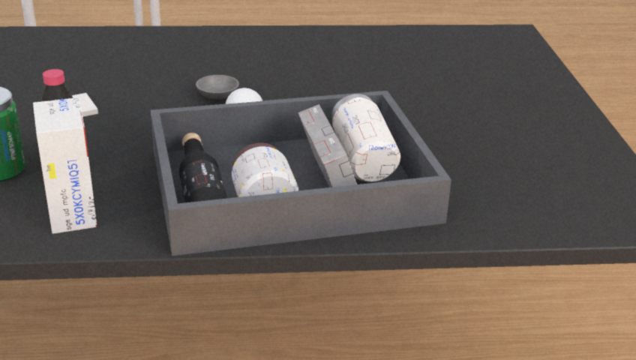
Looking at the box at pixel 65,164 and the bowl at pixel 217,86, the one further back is the bowl.
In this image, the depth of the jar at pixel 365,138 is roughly 1.30 meters.
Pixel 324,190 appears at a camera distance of 1.21 meters.
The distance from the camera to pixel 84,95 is 1.59 meters.
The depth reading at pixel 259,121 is 1.45 meters.
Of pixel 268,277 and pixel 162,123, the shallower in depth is pixel 162,123.
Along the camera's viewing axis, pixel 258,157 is 1.26 meters out.
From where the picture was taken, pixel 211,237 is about 1.20 meters away.
